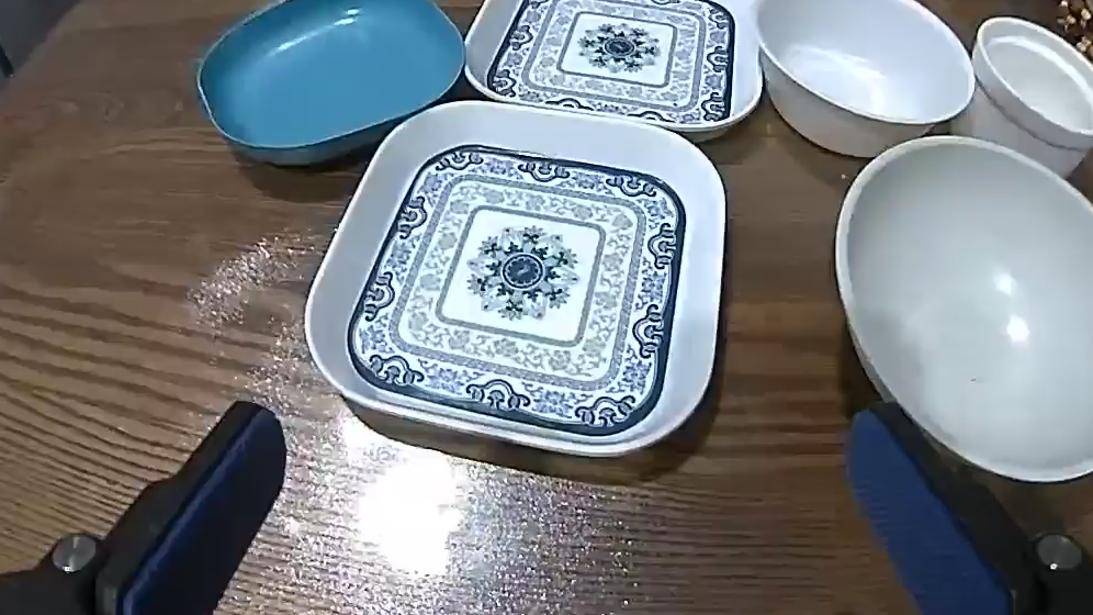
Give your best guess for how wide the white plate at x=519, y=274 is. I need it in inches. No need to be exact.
6 inches
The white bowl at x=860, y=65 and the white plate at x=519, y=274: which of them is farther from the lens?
the white bowl
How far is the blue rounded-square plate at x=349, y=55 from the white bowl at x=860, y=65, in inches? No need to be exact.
11 inches
